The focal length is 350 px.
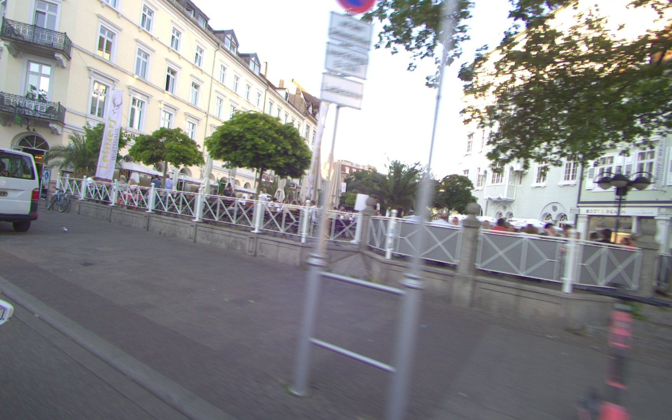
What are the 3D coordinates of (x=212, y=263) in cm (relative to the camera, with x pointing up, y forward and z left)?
(-92, 757, 275)

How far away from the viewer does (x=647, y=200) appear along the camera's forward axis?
19.8m

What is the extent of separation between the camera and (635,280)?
5.83 metres

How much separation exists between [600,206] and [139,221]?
26.1m

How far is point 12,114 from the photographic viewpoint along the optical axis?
746 inches

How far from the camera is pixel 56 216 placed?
41.7 ft

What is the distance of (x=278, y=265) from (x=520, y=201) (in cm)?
2709

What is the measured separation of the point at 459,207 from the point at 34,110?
76.8ft

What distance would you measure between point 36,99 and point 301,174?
19.7 m

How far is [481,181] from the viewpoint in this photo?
114 ft

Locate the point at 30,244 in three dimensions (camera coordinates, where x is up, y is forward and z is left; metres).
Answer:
(-0.51, 7.27, 6.46)

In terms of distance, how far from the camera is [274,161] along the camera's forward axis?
31.7 ft

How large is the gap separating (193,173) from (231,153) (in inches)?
965

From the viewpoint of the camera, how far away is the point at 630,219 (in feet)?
68.6

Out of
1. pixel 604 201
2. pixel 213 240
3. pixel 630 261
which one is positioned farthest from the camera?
pixel 604 201

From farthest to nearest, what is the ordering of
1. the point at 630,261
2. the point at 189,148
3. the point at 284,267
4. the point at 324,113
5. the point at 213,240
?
the point at 189,148, the point at 213,240, the point at 284,267, the point at 630,261, the point at 324,113

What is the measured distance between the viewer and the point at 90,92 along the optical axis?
2197 cm

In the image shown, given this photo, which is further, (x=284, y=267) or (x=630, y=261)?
(x=284, y=267)

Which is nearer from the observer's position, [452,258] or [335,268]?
[452,258]

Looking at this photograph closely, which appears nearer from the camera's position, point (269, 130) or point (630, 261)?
point (630, 261)

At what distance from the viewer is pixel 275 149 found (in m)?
9.67

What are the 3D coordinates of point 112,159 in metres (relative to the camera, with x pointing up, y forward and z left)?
(2.30, 13.75, 8.94)

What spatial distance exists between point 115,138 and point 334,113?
46.0 feet
